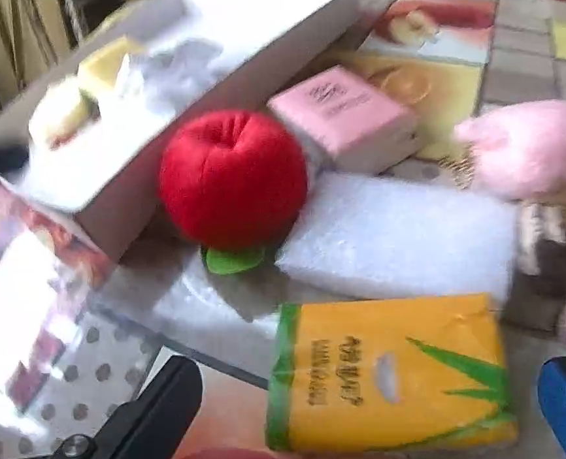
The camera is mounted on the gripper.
* **spatial distance the surface at (x=169, y=327) to the surface at (x=151, y=105) (m):** 0.153
* **range to the surface at (x=246, y=279) (m):** 0.178
* **estimated depth of the surface at (x=191, y=450) (m):** 0.132
* **the surface at (x=151, y=105) distance from viewpoint (m):** 0.251
